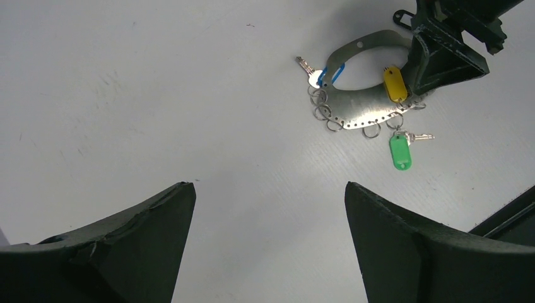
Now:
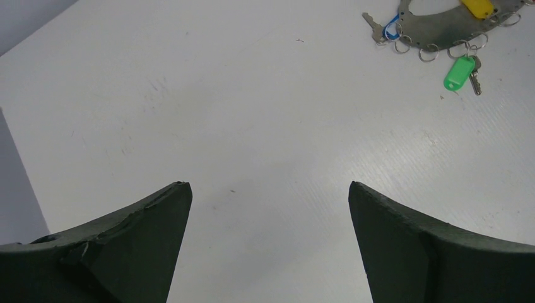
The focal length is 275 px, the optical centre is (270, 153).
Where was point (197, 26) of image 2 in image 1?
[144, 15]
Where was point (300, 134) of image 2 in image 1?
[258, 119]
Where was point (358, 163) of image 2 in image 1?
[315, 142]
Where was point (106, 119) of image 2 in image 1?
[57, 119]
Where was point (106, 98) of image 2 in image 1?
[54, 97]
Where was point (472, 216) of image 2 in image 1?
[419, 181]
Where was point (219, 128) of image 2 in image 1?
[178, 119]
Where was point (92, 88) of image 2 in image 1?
[36, 87]
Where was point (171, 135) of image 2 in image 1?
[130, 130]
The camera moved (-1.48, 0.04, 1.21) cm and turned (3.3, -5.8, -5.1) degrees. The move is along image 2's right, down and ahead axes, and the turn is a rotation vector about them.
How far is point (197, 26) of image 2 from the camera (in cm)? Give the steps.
Match in image 1: (144, 15)
Lens distortion: small
With the camera's turn undone = (144, 15) rotated by (-3.3, 5.8, 5.1) degrees = (190, 30)
Parallax in x = 190 - 197 = -7 px, too small to triangulate
Estimated depth: about 42.4 cm
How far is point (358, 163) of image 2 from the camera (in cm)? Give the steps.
Match in image 1: (315, 142)
Lens distortion: small
With the camera's turn undone = (315, 142) rotated by (-3.3, 5.8, 5.1) degrees = (344, 163)
Parallax in x = 344 - 358 = -14 px
Pixels from centre = 344 - 270 = 74 px
Depth = (focal length * move right - pixels from centre * move ahead) / parallax = (275 * (-1.48) - 74 * 1.21) / (-14) = (-407 - 89.54) / (-14) = -496.54 / (-14) = 35.5 cm
